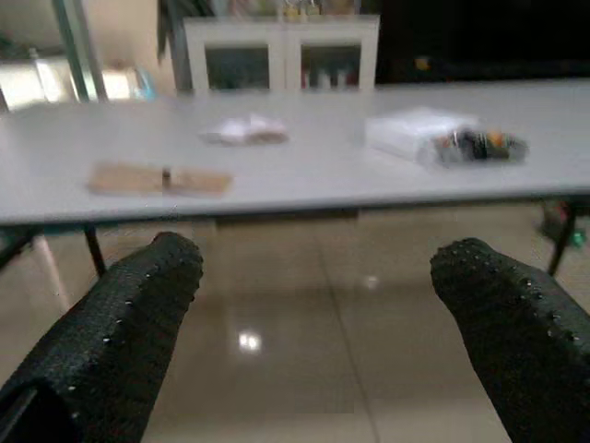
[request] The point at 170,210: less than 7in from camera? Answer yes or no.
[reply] No.
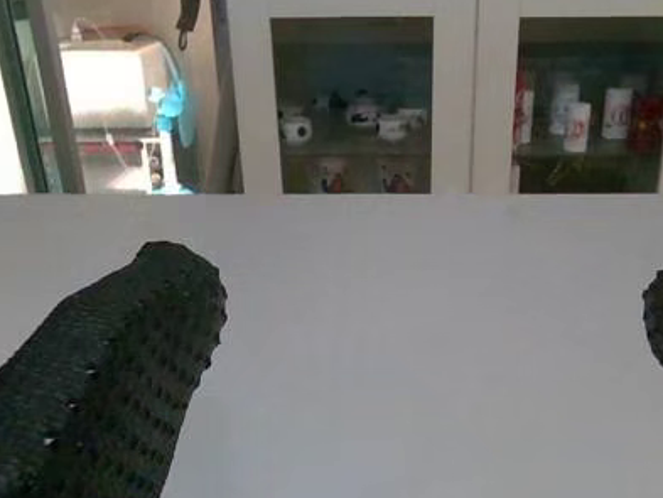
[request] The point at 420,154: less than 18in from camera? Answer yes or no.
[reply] No.
